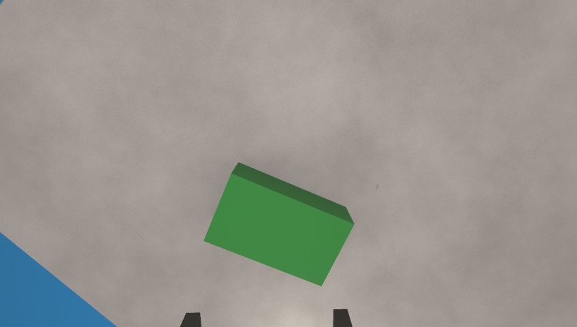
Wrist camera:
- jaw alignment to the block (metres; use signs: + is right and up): 0.006, 0.041
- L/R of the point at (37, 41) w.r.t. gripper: left
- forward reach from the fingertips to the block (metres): 0.023
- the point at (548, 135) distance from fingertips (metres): 0.193
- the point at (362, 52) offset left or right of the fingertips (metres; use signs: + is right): 0.052
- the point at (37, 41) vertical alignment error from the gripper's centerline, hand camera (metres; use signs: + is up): 0.139
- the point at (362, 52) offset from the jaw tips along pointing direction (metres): 0.046
